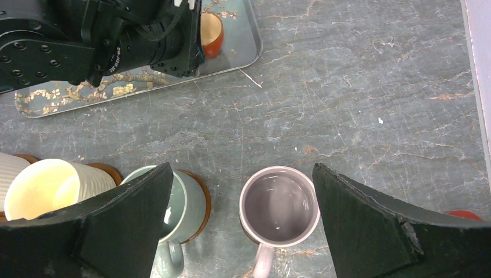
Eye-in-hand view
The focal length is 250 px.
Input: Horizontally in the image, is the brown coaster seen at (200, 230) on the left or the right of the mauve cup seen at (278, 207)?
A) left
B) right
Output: A
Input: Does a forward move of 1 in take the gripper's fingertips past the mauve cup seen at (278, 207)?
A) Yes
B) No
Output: B
